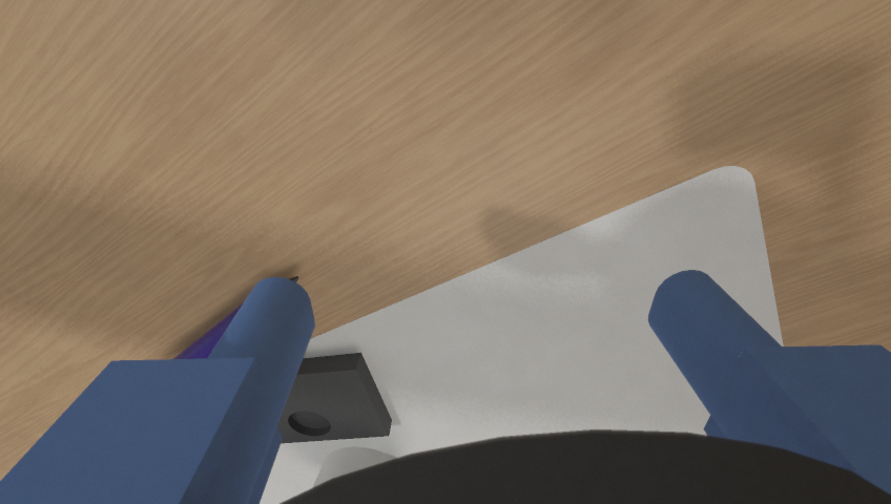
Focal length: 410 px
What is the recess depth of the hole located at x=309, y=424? about 5 mm
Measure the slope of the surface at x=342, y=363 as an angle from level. about 90 degrees
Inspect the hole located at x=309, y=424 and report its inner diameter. about 28 mm
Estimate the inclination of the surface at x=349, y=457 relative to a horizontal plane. about 82 degrees
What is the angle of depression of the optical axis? about 55 degrees
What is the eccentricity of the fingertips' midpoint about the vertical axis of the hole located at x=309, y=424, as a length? about 203 mm
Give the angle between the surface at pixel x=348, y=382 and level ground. about 0 degrees
